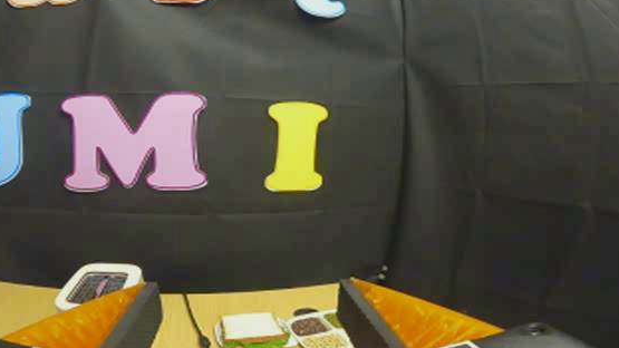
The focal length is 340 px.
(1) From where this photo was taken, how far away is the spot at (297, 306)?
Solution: Approx. 76.0 centimetres.
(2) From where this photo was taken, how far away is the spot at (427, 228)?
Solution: Approx. 99.2 centimetres.
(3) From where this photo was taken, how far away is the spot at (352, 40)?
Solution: Approx. 95.9 centimetres.
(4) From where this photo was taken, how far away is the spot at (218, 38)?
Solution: Approx. 81.1 centimetres.
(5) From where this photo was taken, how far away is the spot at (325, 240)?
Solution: Approx. 101.3 centimetres.
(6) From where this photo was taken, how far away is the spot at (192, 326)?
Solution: Approx. 62.0 centimetres.
